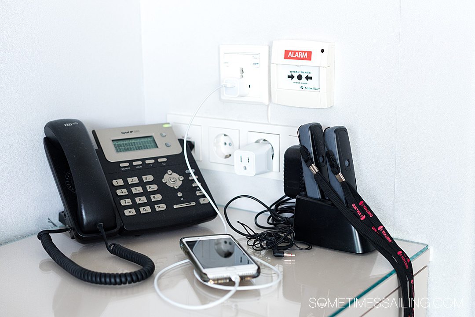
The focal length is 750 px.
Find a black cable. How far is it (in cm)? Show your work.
Location: (94, 275)
Opposite edges: (43, 247), (151, 274)
Apparent span = √((151 - 43)² + (274 - 247)²) = 111 px
Actual span ≈ 13.9 cm
Depth = focal length · actual span / apparent span = 750 · 13.9 / 111 = 93.9 cm
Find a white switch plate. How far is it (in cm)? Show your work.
Location: (244, 134)
Opposite edges: (166, 120), (297, 143)
Apparent span = √((297 - 166)² + (143 - 120)²) = 133 px
Actual span ≈ 20.6 cm
Depth = focal length · actual span / apparent span = 750 · 20.6 / 133 = 116.2 cm
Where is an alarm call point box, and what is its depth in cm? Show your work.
Location: (302, 73)
Opposite edges: (290, 40), (316, 107)
Apparent span = √((316 - 290)² + (107 - 40)²) = 72 px
Actual span ≈ 10.2 cm
Depth = focal length · actual span / apparent span = 750 · 10.2 / 72 = 106.2 cm
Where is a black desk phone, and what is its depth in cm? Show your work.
Location: (120, 190)
Opposite edges: (57, 187), (211, 197)
Apparent span = √((211 - 57)² + (197 - 187)²) = 154 px
Actual span ≈ 21.9 cm
Depth = focal length · actual span / apparent span = 750 · 21.9 / 154 = 106.7 cm
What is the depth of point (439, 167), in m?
1.00
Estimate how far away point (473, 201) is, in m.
0.99
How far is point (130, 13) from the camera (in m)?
1.24
